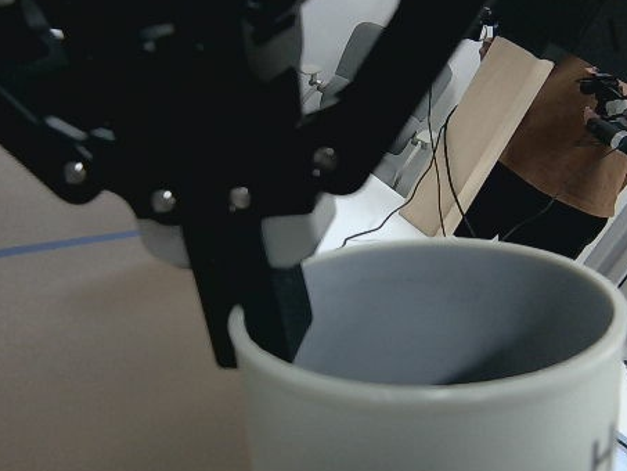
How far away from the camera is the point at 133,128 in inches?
4.99

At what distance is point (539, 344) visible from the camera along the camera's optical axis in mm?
175

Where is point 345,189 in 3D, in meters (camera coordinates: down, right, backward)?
(-0.009, 0.006, -0.123)

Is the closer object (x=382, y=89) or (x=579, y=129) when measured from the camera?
(x=382, y=89)

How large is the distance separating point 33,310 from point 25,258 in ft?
0.226

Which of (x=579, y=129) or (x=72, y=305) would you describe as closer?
(x=72, y=305)

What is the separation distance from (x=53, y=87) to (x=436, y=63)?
3.11 inches

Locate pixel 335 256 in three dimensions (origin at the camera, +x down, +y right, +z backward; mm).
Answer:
(6, 7, -188)

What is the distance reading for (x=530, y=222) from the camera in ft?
4.966

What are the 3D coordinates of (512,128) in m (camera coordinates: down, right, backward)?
(-0.205, 0.381, -1.200)

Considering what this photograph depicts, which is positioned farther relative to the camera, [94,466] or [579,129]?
[579,129]

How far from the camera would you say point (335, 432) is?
11.3 centimetres

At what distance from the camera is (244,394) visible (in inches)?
5.26

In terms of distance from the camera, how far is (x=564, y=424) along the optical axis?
11.2 centimetres

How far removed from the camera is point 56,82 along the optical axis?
0.134 meters

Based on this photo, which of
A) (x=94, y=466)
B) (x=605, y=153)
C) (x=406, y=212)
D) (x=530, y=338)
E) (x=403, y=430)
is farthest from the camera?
(x=605, y=153)

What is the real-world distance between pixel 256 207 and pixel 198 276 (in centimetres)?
2.3

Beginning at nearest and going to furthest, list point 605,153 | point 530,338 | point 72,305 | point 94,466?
1. point 530,338
2. point 94,466
3. point 72,305
4. point 605,153

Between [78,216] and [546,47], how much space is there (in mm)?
819

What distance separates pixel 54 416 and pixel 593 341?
403 millimetres

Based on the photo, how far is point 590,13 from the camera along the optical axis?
3.338 ft

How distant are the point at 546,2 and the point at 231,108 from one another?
3.584 ft

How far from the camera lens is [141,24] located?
0.382ft
